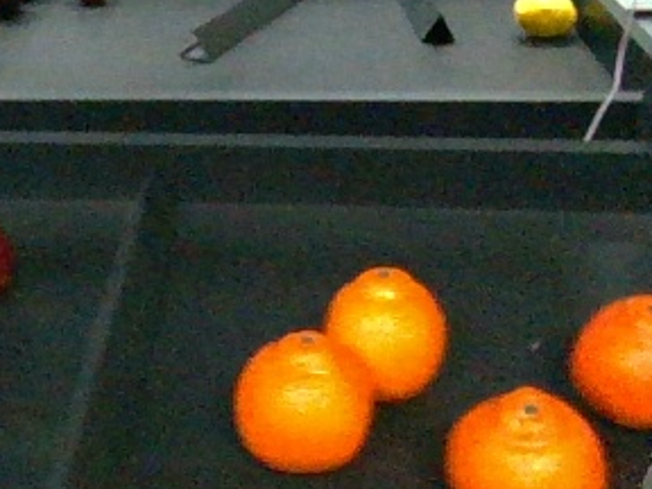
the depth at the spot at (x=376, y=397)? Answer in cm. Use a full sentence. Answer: The spot at (x=376, y=397) lies at roughly 69.1 cm from the camera.
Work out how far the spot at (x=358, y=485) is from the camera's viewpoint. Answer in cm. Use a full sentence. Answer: The spot at (x=358, y=485) appears at a camera distance of 64.5 cm.
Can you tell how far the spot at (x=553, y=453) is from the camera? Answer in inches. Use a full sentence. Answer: The estimated depth of the spot at (x=553, y=453) from the camera is 22.6 in.
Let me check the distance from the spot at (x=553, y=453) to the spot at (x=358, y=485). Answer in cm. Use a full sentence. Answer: The distance of the spot at (x=553, y=453) from the spot at (x=358, y=485) is about 14.2 cm.
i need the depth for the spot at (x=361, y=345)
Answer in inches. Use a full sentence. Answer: The estimated depth of the spot at (x=361, y=345) from the camera is 26.6 in.
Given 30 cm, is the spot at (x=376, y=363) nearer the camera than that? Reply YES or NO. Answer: NO
